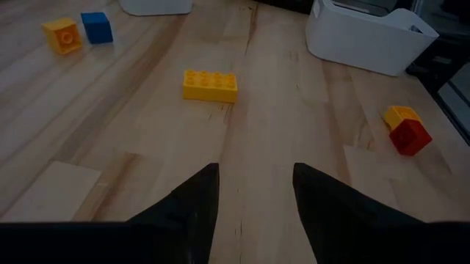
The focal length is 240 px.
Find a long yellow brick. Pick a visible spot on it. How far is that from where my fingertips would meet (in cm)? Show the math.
Where the fingertips would meet: at (258, 175), depth ≈ 11.0 cm
Long yellow brick: at (211, 85), depth ≈ 28.0 cm
Ahead = object depth - fingertip depth = 28.0 - 11.0 = 17.0 cm
Right of the fingertips ≈ -4.0 cm
Down from the fingertips ≈ -7.6 cm
Distance = √(ahead² + right² + down²) = √(17.0² + (-4.0)² + (-7.6)²) = 19.0 cm
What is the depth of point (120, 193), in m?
0.191
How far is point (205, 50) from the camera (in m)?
0.370
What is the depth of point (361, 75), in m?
0.410
